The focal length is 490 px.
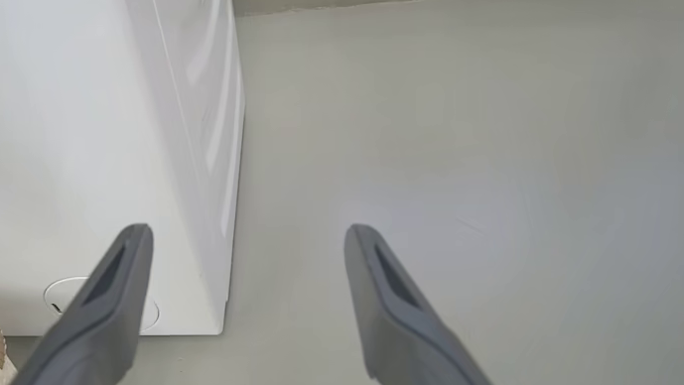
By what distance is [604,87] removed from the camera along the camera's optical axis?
0.797 meters

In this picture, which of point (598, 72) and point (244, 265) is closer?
point (244, 265)

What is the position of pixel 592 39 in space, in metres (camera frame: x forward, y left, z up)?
(0.888, -0.412, 0.258)

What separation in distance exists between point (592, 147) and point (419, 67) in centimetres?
27.5

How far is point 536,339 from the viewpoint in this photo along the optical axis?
1.713ft

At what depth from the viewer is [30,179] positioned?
0.303 metres

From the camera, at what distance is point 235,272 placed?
1.829ft

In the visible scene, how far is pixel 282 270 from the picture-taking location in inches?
22.16

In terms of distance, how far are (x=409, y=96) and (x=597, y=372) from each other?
0.437m

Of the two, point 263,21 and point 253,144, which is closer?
point 253,144

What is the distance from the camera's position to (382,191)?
2.134ft

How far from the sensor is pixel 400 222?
61.7 centimetres

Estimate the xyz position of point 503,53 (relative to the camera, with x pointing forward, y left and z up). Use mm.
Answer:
(860, -264, 232)

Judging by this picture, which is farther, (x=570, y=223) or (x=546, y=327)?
(x=570, y=223)

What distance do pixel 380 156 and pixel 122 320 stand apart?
62.9cm

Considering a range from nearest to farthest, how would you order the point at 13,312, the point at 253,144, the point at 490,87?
1. the point at 13,312
2. the point at 253,144
3. the point at 490,87

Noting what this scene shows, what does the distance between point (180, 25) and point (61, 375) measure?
0.323m

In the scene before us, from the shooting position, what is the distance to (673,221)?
0.624 meters

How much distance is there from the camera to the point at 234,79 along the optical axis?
24.47 inches

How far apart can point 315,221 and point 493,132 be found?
0.290m

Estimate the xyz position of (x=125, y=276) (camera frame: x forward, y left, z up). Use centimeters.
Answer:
(7.9, 3.6, -1.5)

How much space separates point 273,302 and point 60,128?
0.322 metres

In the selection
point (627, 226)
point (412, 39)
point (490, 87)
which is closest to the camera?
point (627, 226)
